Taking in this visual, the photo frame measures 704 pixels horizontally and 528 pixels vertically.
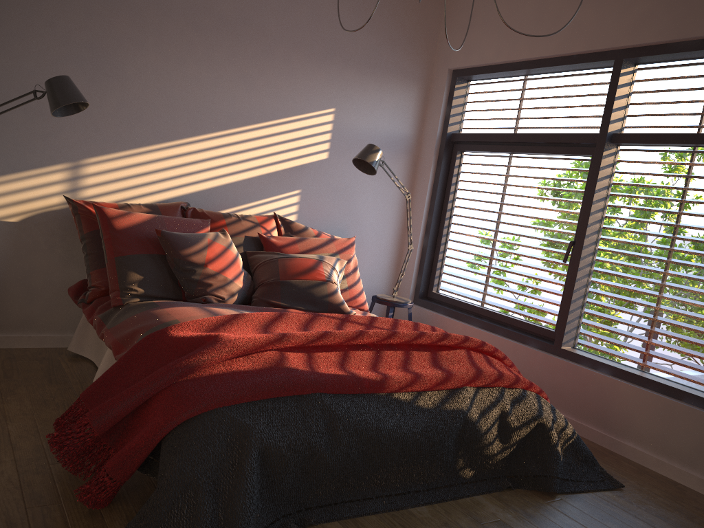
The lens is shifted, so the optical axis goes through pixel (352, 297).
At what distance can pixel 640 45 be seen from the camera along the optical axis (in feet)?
11.7

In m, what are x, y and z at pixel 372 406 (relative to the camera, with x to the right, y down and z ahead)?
(0.08, 0.44, 2.48)

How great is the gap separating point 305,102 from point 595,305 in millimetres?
2485

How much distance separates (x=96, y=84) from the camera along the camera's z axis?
12.2 ft

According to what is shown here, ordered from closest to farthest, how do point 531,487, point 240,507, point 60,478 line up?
1. point 240,507
2. point 60,478
3. point 531,487

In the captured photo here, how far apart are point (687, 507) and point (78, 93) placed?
3654mm

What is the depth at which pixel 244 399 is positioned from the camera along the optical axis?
2.20 metres

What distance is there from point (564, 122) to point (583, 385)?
1.78 m

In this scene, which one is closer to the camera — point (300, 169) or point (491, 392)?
point (491, 392)

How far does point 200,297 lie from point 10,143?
1.45m

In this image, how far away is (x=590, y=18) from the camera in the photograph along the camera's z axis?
12.6 feet

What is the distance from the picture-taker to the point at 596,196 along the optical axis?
3.83 m

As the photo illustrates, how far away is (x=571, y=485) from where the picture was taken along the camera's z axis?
295cm

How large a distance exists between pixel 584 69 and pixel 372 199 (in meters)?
1.82

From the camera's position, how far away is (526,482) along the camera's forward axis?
289 cm

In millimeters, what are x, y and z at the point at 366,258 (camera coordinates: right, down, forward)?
(124, -323, 5093)

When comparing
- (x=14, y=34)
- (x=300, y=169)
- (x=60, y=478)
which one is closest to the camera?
(x=60, y=478)

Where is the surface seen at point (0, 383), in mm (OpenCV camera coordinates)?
(-1838, 448, 3181)

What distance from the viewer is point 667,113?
3.57 meters

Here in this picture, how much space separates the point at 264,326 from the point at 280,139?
82.9 inches

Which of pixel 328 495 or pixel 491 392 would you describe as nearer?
pixel 328 495

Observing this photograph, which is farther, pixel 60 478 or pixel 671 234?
pixel 671 234

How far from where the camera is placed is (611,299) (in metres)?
3.83
